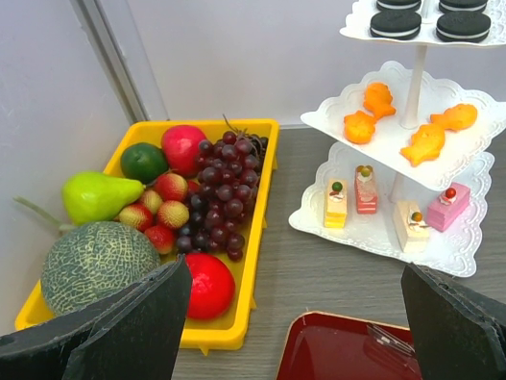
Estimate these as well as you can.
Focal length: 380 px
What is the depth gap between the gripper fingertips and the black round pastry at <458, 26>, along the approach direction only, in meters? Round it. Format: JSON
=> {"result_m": 0.26}
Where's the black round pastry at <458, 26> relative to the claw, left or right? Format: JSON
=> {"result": "right"}
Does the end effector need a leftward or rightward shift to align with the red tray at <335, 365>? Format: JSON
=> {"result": "right"}
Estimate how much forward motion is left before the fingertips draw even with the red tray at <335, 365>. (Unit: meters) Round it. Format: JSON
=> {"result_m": 0.06}
